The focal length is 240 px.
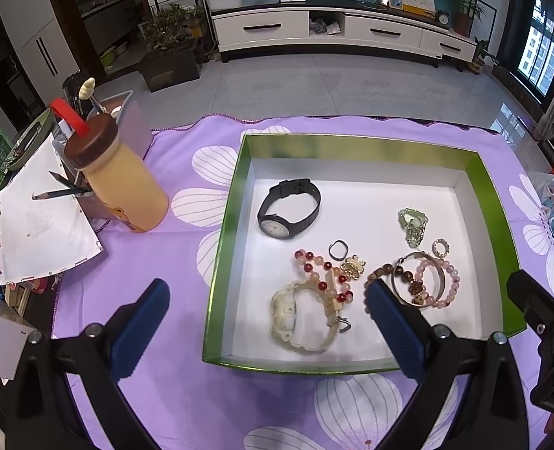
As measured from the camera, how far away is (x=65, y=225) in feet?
0.713

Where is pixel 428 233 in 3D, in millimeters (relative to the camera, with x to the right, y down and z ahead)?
(176, 12, 242)

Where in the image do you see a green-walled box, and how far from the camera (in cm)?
(228, 229), 18.9 cm

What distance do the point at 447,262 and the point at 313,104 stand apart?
106.5 cm

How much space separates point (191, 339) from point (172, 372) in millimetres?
43

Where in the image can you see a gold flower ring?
[352,266]

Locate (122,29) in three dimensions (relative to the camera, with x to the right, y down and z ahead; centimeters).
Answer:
(-199.5, -250.7, 184.4)

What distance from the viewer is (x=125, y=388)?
177 mm

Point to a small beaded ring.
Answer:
(441, 248)

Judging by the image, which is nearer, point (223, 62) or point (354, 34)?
point (354, 34)

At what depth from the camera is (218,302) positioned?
0.168 m

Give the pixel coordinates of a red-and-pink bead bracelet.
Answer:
(324, 272)

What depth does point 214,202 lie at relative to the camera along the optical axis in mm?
282

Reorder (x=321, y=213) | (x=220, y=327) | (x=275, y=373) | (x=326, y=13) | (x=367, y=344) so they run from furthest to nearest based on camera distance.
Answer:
(x=326, y=13) > (x=321, y=213) > (x=367, y=344) > (x=220, y=327) > (x=275, y=373)

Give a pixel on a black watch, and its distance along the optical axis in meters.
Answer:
(289, 209), 0.268 meters

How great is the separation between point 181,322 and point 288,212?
0.164 metres

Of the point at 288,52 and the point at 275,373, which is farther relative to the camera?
the point at 288,52

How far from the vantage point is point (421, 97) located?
1111mm

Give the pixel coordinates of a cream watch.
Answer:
[299,316]

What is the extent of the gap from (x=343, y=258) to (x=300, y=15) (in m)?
1.566

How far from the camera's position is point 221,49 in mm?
1267

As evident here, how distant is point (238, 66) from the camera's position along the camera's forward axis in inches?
52.44

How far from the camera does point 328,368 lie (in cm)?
14.6
